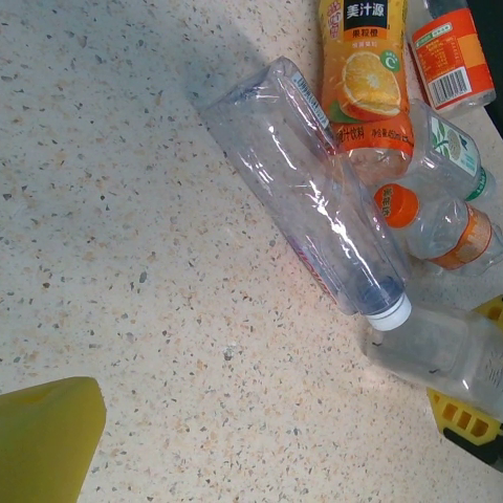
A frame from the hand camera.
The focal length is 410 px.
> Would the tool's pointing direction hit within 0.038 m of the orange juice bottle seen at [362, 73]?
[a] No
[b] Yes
a
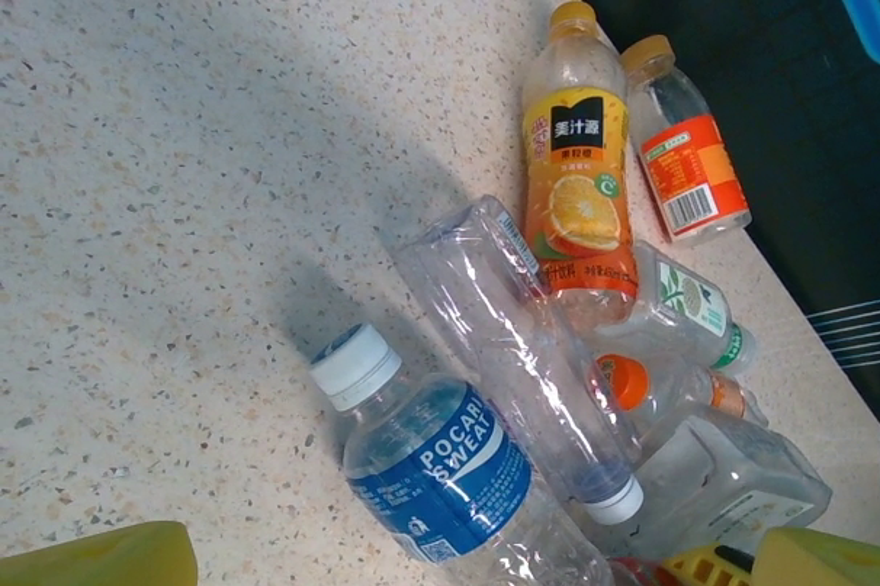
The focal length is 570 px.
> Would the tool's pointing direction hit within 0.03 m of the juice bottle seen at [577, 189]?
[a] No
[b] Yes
a
